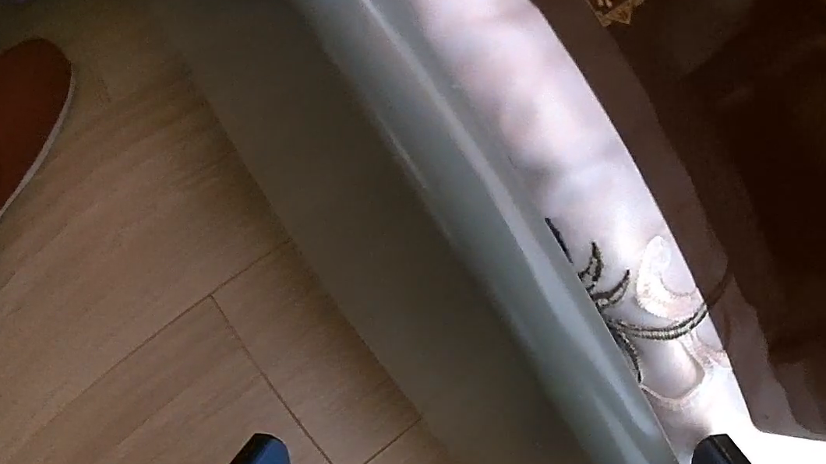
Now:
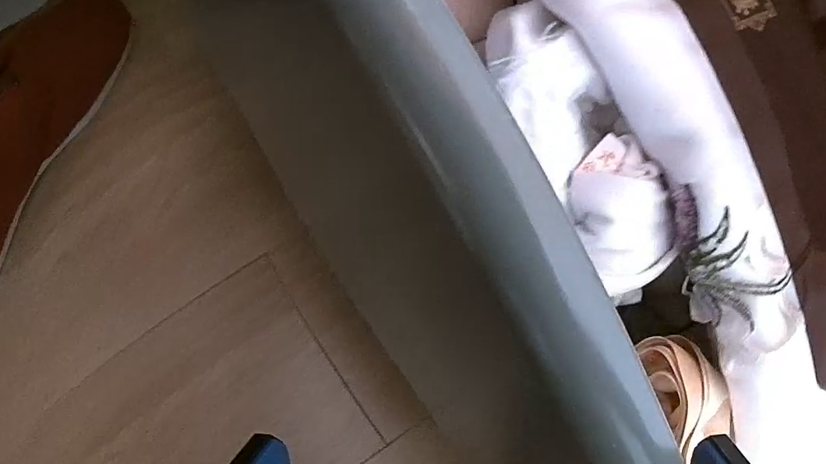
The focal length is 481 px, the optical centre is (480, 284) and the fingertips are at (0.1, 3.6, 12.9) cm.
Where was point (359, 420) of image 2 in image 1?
[314, 454]
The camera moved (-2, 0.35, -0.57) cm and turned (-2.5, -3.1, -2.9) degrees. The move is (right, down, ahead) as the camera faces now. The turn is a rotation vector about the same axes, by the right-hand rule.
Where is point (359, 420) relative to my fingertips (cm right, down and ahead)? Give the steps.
Match in image 1: (314, 454)
Lens distortion: too large to triangulate
Estimated depth ≈ 34.5 cm
Right of the camera ≈ -9.2 cm
Down from the camera ≈ 10.3 cm
From the fingertips = (right, down, depth) - fingertips = (-9.2, 10.3, 34.5) - (0.1, 3.6, 12.9) = (-9.3, 6.7, 21.6) cm
Between the fingers? no
